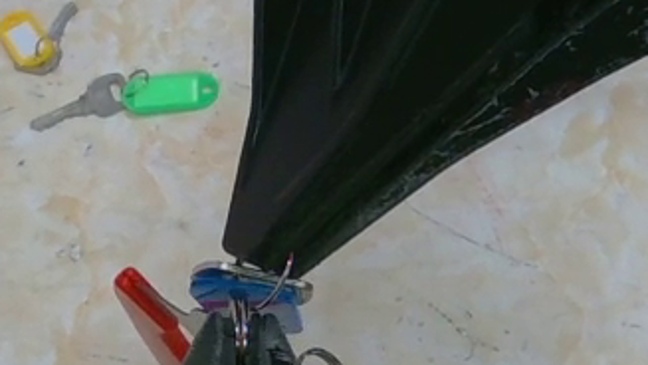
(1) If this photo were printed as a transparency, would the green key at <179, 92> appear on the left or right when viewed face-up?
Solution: left
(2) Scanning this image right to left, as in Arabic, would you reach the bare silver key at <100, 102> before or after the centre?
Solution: after
